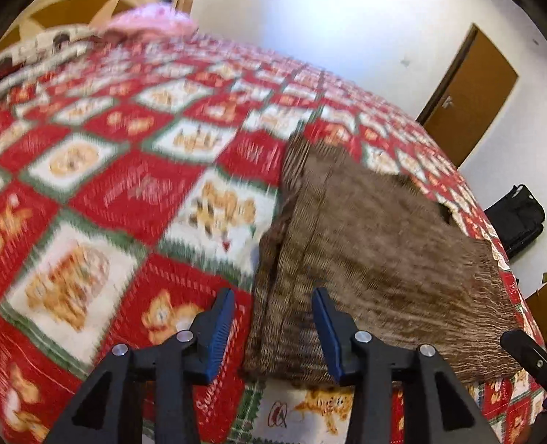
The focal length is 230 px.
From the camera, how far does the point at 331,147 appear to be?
0.252 meters

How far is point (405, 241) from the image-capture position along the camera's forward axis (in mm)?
204

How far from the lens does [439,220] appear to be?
0.264 metres

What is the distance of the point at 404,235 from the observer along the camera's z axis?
0.688ft

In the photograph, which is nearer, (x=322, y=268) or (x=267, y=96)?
(x=322, y=268)

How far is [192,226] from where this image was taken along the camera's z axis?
0.478ft

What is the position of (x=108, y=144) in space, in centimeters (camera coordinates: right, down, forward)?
(-16.4, -8.0, 17.2)

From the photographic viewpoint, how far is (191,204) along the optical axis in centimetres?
15.8

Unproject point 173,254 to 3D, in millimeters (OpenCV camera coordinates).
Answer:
(-62, 20, 129)

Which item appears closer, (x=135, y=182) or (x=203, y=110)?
(x=135, y=182)

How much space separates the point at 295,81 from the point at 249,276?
23.61 inches

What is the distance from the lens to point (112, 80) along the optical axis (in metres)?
0.285

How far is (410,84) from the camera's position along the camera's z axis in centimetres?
166.1

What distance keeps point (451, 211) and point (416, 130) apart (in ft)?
2.196

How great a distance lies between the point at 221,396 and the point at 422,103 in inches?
105.80

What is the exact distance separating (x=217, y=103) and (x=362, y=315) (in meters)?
0.333

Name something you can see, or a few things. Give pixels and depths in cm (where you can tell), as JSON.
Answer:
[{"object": "black bag", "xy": [518, 217]}, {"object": "brown door", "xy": [467, 97]}, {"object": "bedspread", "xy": [105, 174], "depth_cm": 14.8}]

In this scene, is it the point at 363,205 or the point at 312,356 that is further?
the point at 363,205
